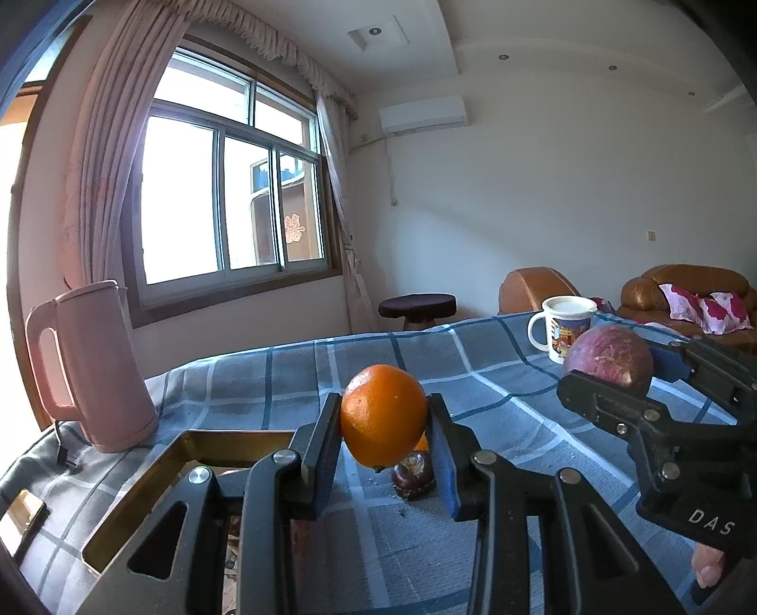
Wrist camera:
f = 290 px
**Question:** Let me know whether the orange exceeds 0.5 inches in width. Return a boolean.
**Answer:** True

